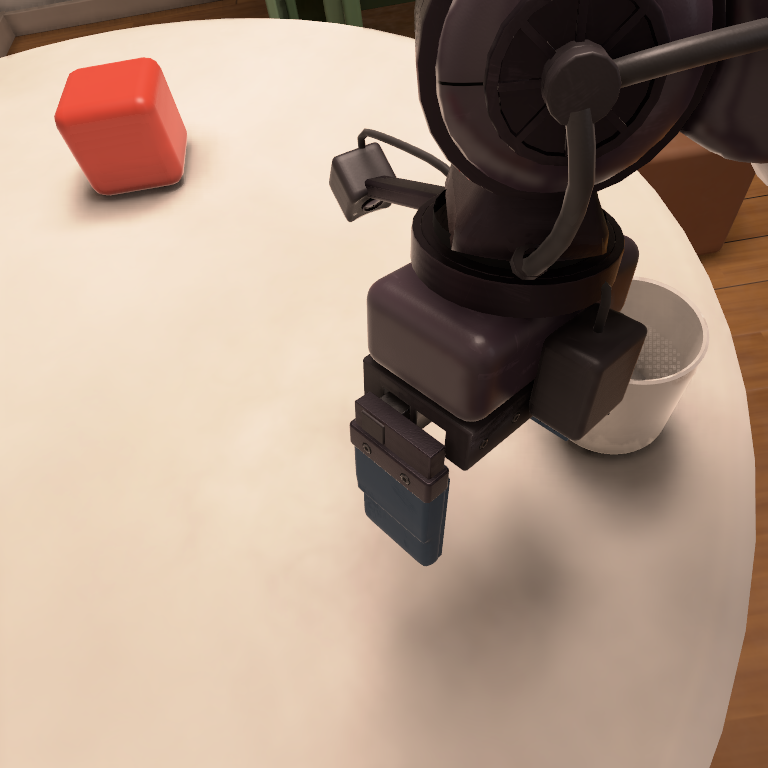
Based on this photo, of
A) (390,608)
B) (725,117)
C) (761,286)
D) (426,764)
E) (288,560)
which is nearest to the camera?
(725,117)

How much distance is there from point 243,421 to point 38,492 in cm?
14.4

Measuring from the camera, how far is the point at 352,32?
2.420ft

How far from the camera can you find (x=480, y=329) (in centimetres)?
18.2

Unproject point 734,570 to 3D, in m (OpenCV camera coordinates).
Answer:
(0.196, 0.104, 0.340)

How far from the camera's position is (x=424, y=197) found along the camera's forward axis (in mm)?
232

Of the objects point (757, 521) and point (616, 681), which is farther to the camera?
point (757, 521)

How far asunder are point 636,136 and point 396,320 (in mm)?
85

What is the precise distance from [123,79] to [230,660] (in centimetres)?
49.5

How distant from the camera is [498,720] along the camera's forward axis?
1.003ft

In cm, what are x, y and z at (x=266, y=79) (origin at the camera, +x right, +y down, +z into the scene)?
(-13.4, -34.7, 69.5)

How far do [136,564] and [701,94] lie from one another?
0.369 metres

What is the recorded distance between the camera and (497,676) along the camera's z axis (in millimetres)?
317

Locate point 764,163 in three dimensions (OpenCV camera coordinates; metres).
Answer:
(0.110, -0.064, 0.177)

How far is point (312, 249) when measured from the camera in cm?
52.2

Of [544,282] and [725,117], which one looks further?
[544,282]

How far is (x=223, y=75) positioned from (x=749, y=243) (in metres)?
1.324

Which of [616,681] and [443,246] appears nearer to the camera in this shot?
[443,246]

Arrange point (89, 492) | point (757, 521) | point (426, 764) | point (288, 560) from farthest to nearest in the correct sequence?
point (757, 521) → point (89, 492) → point (288, 560) → point (426, 764)

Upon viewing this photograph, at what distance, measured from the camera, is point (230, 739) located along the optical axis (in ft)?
1.030

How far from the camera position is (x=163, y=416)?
0.437 meters

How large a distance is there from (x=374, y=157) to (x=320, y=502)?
0.697 ft

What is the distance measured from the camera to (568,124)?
0.134 meters
